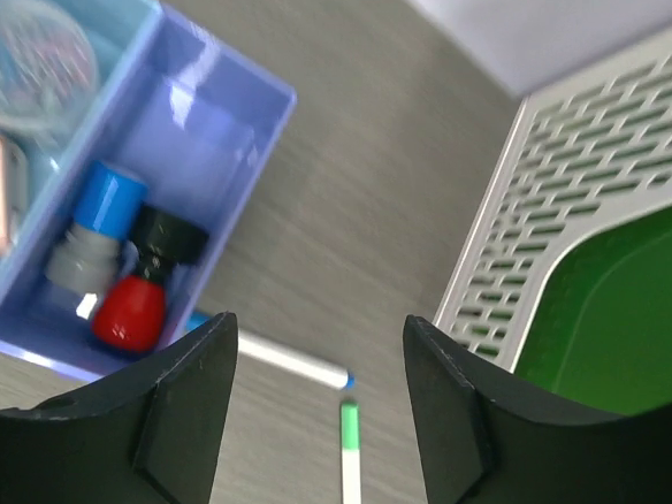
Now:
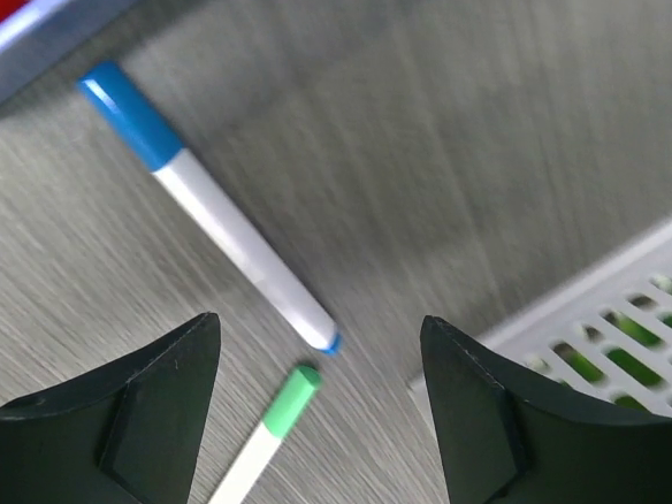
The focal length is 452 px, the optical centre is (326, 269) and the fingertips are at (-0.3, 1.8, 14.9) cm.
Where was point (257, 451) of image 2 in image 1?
[350, 467]
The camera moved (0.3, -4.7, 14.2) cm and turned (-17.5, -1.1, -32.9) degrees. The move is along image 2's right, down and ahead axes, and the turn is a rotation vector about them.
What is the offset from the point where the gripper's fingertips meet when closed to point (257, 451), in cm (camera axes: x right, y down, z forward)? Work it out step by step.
Same point in image 1: (350, 467)
Lens distortion: small
Without the rotation = (350, 467) rotated by (17.5, 1.1, 32.9) degrees = (290, 310)
Parallax in y = 310 - 451 = -141 px
Pixels from centre = 310 - 269 = 41 px
Depth = (focal length * move down - pixels from centre * move ahead) / parallax = (452 * (-4.7) - 41 * 14.2) / (-141) = (-2124.4 - 582.2) / (-141) = -2706.6 / (-141) = 19.2 cm
Right of the camera = (x - centre x) * depth / focal length = (257 - 326) * 19.2 / 452 = -2.9 cm
Down from the camera = (y - centre y) * depth / focal length = (451 - 269) * 19.2 / 452 = 7.7 cm
From the fingertips = (right, down, depth) - fingertips = (-2.9, 7.7, 19.2) - (-0.3, 1.8, 14.9) = (-2.6, 5.9, 4.3) cm
Is that point where the fingertips would close? no
